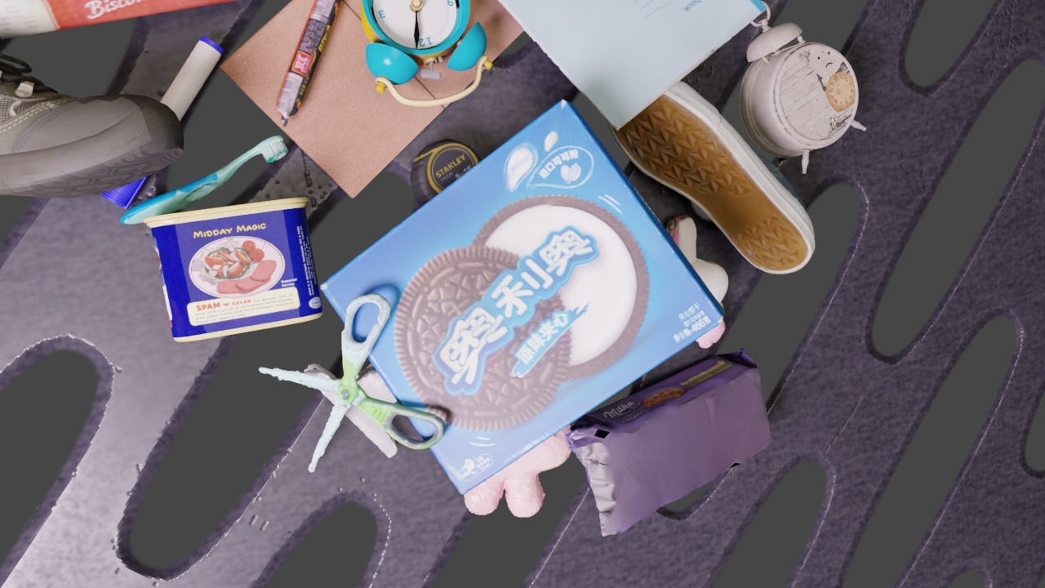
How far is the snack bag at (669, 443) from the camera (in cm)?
66.0
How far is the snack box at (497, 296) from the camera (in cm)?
56.8
